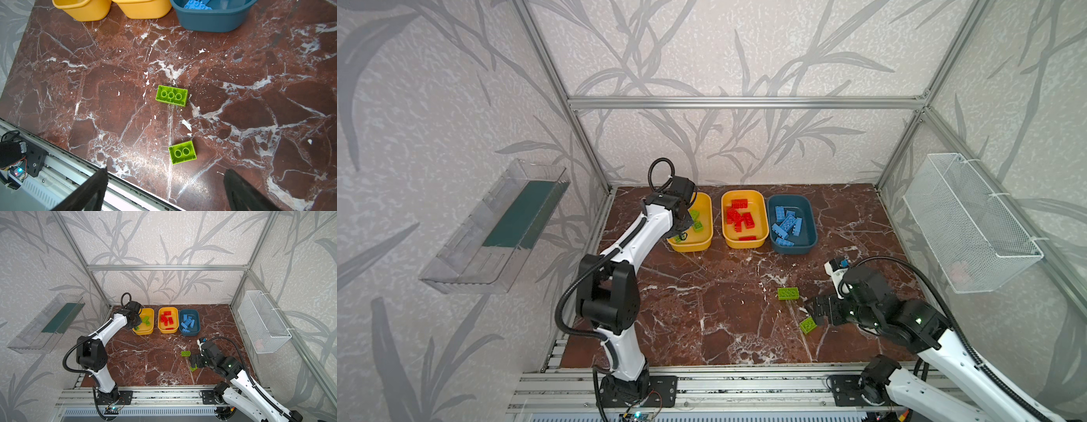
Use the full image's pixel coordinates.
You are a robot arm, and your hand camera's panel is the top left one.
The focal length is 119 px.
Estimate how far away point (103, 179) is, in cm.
8.8
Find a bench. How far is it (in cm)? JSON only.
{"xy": [91, 82], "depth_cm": 34.2}
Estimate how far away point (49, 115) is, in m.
0.369
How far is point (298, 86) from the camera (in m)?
0.211
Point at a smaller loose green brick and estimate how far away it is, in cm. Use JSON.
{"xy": [182, 152], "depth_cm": 23.4}
